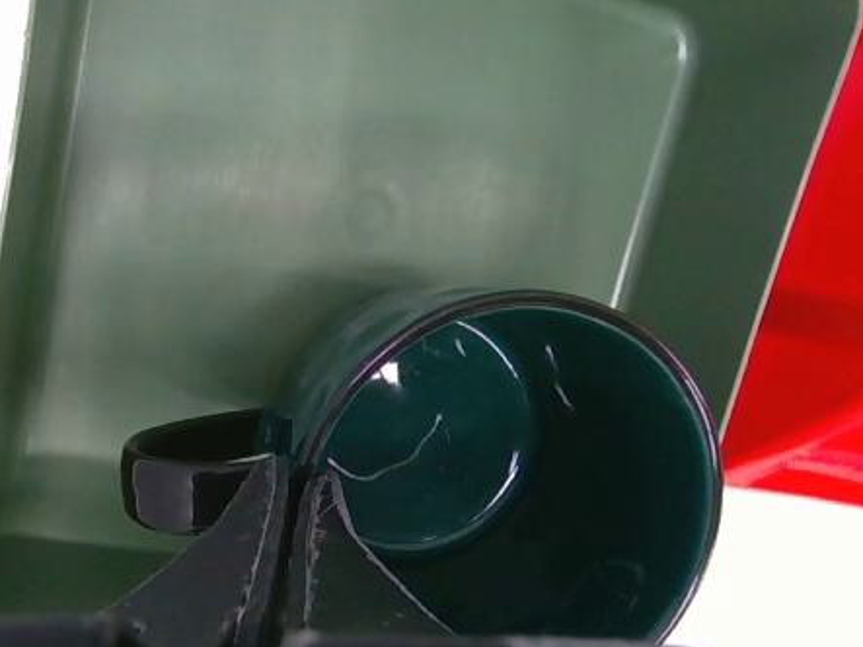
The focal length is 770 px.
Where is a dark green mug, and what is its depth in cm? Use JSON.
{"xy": [519, 445], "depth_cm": 20.0}
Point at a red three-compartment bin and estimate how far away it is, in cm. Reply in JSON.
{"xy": [840, 418], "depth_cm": 18.9}
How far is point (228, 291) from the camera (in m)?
0.220
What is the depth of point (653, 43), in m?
0.225
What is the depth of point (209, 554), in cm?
9.7
